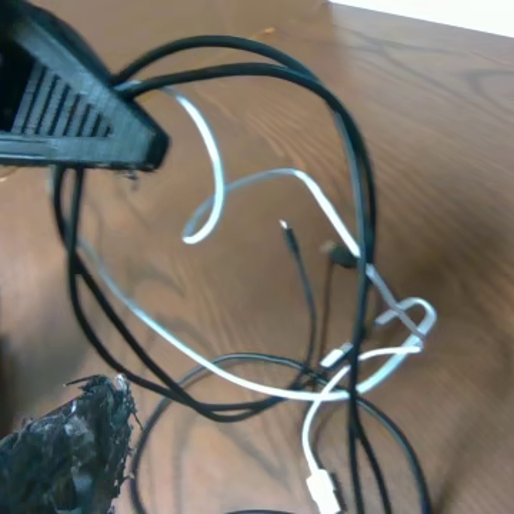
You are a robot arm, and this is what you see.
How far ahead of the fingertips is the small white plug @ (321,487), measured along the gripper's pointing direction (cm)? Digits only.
12.9
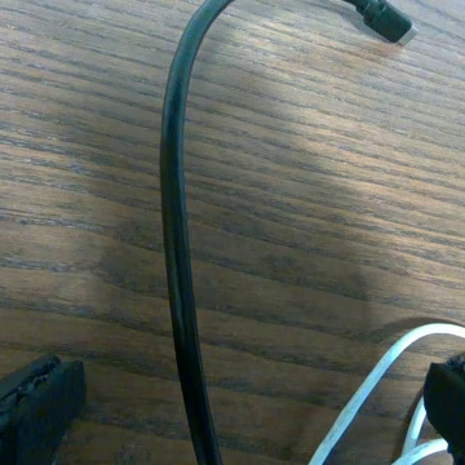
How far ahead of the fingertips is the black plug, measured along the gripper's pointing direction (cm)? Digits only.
12.2
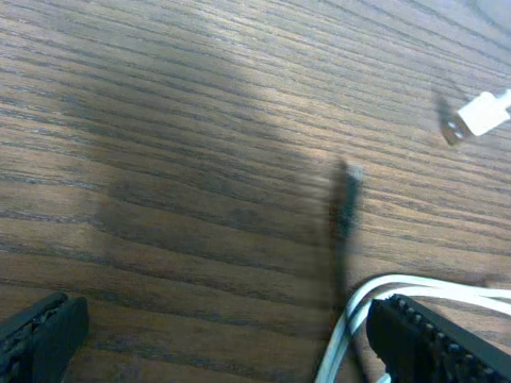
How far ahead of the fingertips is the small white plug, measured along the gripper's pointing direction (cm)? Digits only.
11.2
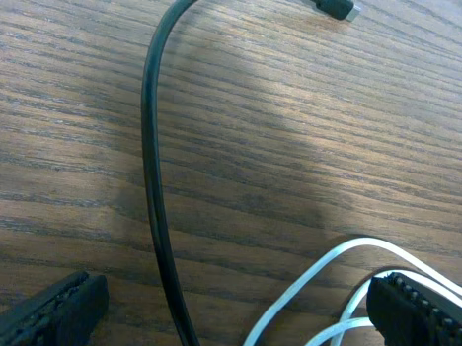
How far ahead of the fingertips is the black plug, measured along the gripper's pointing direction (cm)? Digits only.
13.0
